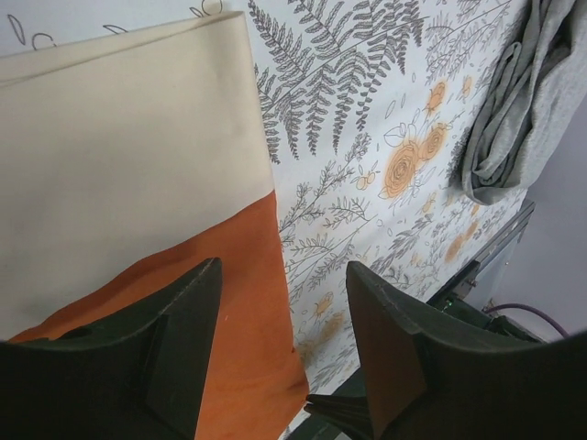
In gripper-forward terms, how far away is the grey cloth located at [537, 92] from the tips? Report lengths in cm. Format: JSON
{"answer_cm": 18.6}
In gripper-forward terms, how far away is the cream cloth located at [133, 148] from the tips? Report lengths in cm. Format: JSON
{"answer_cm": 2.2}
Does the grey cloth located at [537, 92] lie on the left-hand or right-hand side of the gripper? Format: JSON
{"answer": "right"}
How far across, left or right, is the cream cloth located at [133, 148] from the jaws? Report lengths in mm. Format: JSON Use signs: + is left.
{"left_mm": 54}
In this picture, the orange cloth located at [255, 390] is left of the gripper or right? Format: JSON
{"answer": "left"}
